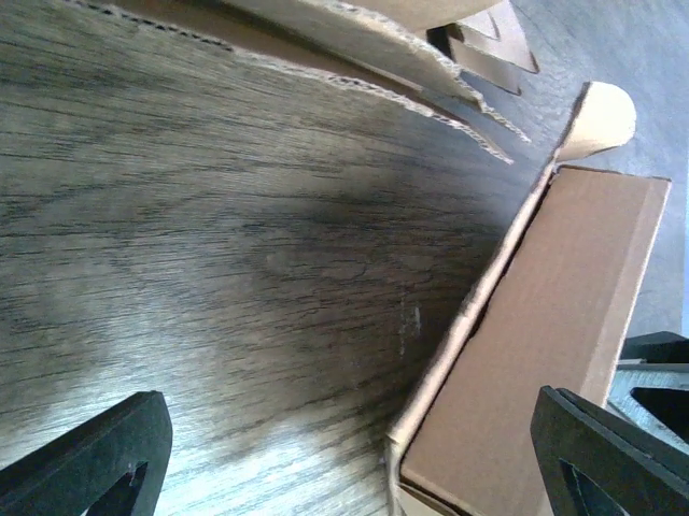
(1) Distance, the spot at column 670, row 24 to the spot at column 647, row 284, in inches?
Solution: About 12.6 inches.
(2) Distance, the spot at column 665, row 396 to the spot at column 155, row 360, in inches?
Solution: About 10.4 inches.
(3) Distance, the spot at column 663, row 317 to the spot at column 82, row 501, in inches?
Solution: About 25.3 inches.
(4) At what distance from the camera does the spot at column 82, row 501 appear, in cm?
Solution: Roughly 6.5 centimeters.
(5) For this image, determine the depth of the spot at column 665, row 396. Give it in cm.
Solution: About 23.3 centimeters.
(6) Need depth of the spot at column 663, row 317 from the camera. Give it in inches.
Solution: 20.9 inches from the camera.
